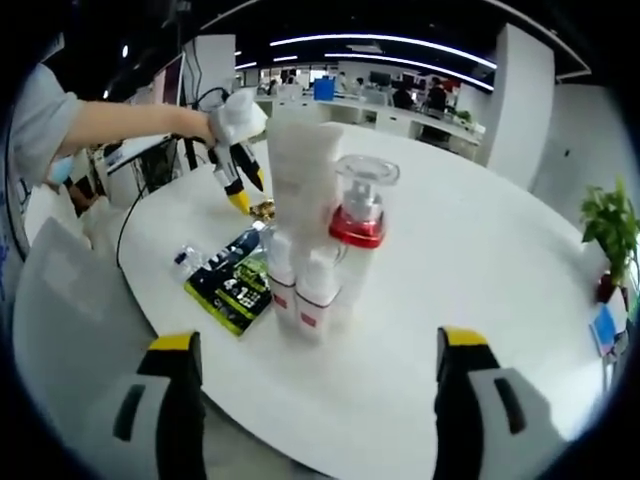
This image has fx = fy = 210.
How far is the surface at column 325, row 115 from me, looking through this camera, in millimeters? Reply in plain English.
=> Close to 2519 millimeters.
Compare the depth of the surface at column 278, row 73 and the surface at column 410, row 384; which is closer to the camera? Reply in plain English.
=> I'd say the surface at column 410, row 384.
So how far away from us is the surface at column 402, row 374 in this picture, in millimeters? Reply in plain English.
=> It's about 165 millimeters away.
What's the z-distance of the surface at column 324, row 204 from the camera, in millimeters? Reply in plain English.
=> 141 millimeters or so.
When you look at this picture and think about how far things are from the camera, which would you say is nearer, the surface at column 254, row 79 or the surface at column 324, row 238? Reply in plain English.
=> The surface at column 324, row 238 is closer to the camera.
